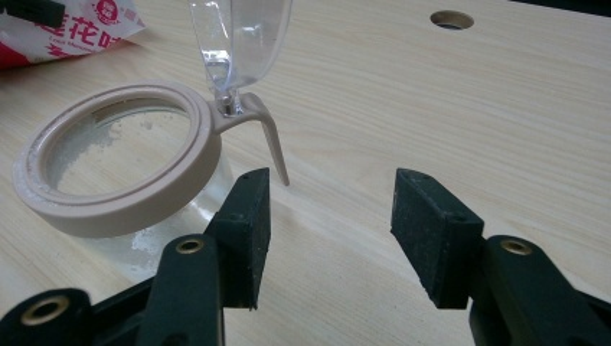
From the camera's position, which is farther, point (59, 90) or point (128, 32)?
point (128, 32)

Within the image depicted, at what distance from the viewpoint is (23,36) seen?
309mm

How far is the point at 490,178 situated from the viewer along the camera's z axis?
8.80 inches

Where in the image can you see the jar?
[114, 166]

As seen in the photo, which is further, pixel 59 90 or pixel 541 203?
pixel 59 90

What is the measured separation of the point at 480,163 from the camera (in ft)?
0.76

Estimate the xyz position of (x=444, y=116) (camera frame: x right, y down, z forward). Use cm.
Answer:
(12.0, -4.9, 26.5)

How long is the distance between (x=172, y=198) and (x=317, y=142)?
15.2cm

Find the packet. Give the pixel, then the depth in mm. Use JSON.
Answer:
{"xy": [71, 25], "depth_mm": 323}

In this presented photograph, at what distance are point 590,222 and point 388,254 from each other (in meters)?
0.13

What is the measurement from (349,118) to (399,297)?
0.491 ft

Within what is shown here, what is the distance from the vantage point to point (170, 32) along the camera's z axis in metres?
0.38

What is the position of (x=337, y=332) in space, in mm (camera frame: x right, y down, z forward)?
(18, 84, 164)

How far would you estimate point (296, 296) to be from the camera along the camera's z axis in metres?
0.18

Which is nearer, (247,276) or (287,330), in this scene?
(247,276)

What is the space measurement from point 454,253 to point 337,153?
0.17 meters

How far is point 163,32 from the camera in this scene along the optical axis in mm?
379

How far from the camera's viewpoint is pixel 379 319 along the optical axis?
6.60 inches

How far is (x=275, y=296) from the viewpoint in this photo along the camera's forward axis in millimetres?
177
